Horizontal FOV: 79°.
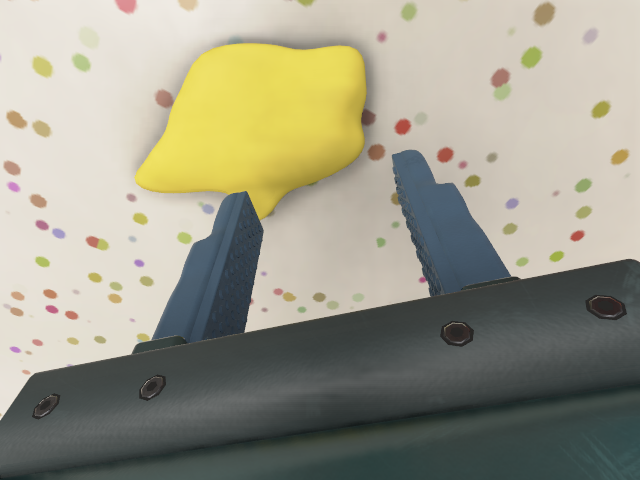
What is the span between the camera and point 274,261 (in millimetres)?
238

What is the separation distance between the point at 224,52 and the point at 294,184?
6.2 centimetres

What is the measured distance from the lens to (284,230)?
0.224 meters

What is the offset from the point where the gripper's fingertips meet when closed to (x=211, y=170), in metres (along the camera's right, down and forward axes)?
(-0.051, -0.014, 0.026)

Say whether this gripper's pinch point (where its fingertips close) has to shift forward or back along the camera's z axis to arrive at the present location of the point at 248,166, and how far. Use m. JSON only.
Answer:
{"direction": "forward", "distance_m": 0.021}

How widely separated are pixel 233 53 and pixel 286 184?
0.192 ft

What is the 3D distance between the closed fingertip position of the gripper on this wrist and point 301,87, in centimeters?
4.7

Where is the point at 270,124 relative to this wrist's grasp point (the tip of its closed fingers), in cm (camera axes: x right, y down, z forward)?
(-2.2, -3.1, 1.3)

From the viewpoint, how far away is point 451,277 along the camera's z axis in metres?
0.086

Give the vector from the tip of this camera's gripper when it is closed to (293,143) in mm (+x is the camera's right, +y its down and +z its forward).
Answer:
(-13, -23, 13)

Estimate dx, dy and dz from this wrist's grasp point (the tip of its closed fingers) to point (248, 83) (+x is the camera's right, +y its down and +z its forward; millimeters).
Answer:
(-31, -47, 10)

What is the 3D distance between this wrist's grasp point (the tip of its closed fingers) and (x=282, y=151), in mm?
30

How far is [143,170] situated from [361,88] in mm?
110

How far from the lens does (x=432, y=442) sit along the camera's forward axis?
0.046 m

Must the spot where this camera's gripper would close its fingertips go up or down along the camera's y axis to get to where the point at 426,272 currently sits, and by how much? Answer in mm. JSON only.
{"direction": "down", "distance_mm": 27}

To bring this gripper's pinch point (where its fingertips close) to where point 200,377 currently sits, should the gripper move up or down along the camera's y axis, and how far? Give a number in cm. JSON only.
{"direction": "down", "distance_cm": 4.0}

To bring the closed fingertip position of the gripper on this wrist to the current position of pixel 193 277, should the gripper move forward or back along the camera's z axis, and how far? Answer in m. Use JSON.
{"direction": "back", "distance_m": 0.041}

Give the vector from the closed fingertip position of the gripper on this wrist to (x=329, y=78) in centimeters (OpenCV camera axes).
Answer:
(0.2, -4.8, 0.8)

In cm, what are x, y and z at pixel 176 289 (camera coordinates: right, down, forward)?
(-4.0, 1.4, 10.9)

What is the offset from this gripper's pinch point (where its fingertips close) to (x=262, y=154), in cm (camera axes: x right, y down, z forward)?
(-2.6, -1.9, 1.6)
